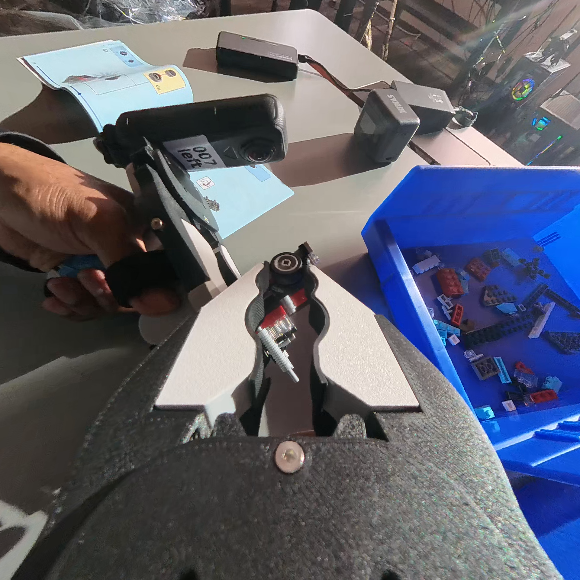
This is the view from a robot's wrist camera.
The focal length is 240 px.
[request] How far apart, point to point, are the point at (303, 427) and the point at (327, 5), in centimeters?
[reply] Around 411.1 cm.
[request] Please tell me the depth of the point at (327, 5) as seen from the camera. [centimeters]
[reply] Its depth is about 268.2 cm.
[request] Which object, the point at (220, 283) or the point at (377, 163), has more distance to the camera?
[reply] The farther one is the point at (377, 163).
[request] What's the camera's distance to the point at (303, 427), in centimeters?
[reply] I'd estimate 19.3 cm.
